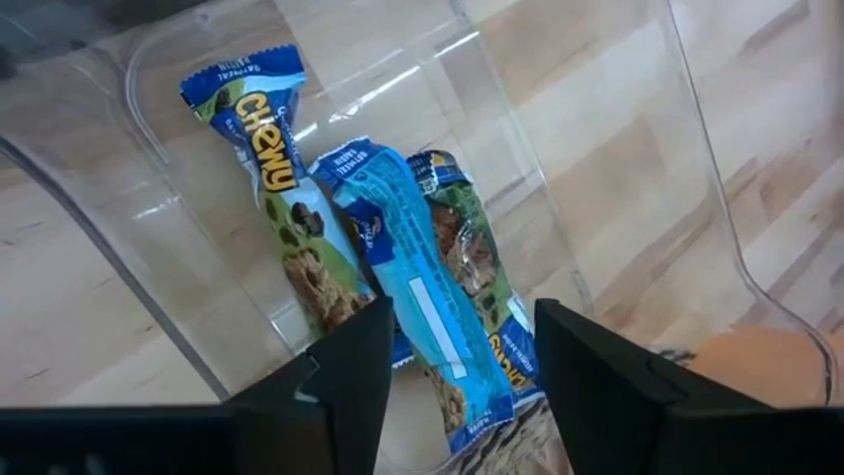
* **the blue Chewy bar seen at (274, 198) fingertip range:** 3.1 inches.
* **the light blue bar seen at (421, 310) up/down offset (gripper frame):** Down by 1.0 inches.
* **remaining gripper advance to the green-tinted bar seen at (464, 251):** 2.8 inches.
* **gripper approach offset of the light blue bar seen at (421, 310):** 1.9 inches.
